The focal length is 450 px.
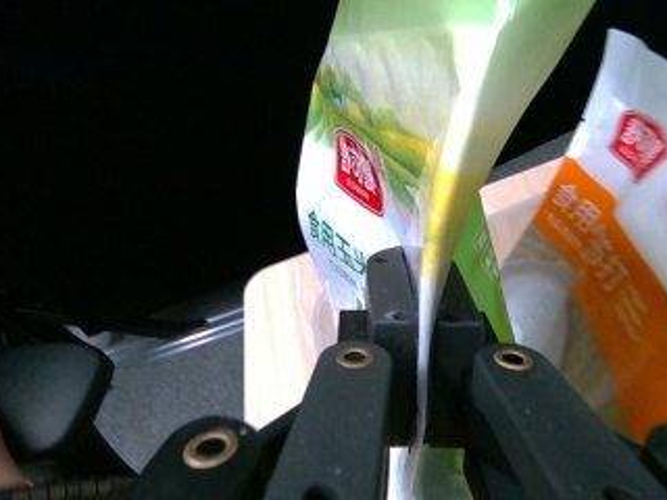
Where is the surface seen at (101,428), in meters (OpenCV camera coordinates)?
(-0.602, 0.464, 1.214)

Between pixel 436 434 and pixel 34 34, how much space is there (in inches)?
35.54

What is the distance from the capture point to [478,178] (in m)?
0.076

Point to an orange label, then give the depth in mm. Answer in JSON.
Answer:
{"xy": [640, 271], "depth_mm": 157}

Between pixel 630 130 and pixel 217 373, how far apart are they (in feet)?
3.825

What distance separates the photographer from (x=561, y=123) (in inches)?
43.92

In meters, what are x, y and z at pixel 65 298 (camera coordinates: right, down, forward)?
(-0.642, 0.118, 1.129)

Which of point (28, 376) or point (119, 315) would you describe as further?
point (119, 315)

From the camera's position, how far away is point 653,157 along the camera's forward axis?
0.164m

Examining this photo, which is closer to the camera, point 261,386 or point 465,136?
point 465,136

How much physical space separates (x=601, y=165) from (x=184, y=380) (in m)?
1.209

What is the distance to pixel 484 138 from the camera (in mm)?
73

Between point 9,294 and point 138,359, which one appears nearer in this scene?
point 9,294

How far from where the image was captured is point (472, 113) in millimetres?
71

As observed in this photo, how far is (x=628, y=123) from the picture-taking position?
0.181 meters

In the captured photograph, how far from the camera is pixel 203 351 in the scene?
4.161ft

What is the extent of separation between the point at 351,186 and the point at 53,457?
0.301 meters

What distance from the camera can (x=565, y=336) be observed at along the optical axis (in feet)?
0.633
